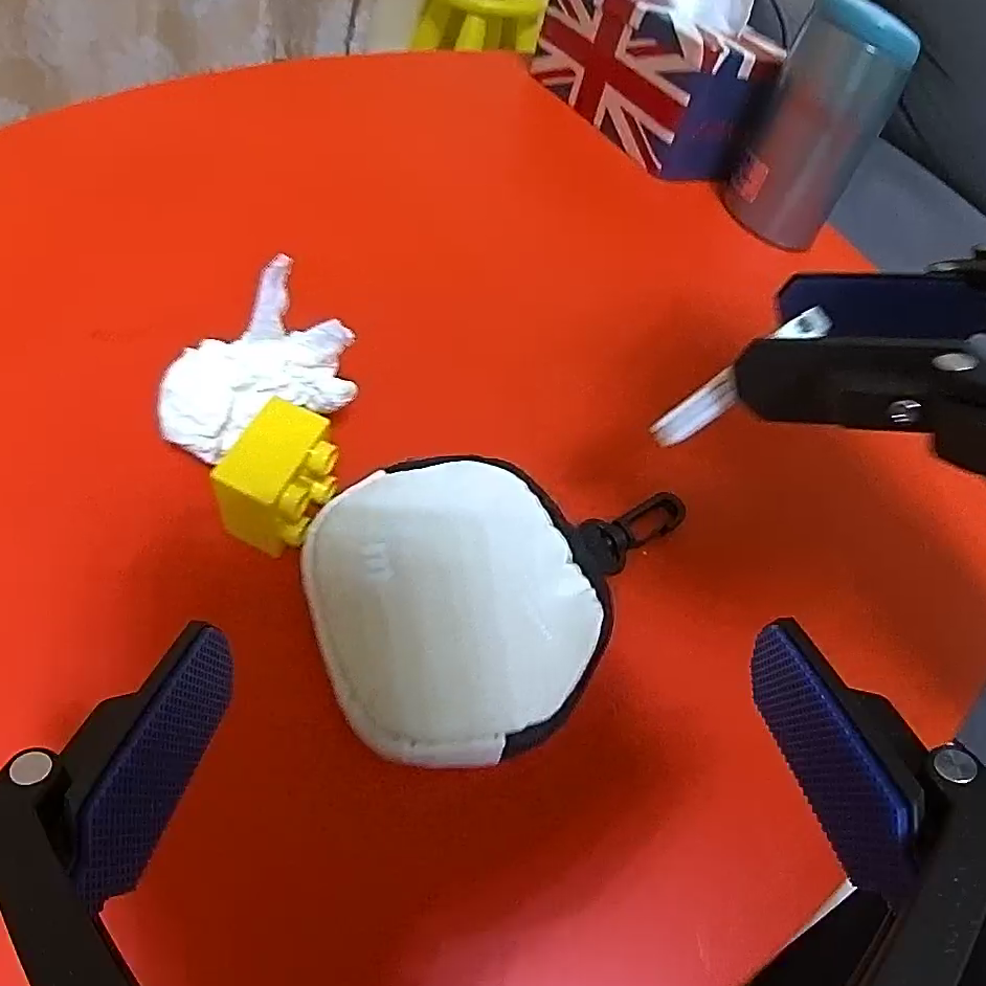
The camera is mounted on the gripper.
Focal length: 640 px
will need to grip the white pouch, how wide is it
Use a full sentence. To fit around the white pouch, the fingers should spread 8.1 centimeters.
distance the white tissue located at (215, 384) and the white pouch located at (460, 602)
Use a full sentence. distance from the white tissue located at (215, 384) to the white pouch located at (460, 602) is roughly 9.1 centimeters
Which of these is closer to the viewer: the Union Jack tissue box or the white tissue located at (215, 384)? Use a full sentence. When the Union Jack tissue box and the white tissue located at (215, 384) are compared by distance to the camera, the closer is the white tissue.
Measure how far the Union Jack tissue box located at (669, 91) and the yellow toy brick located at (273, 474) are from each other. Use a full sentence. The Union Jack tissue box located at (669, 91) and the yellow toy brick located at (273, 474) are 31.4 centimeters apart.
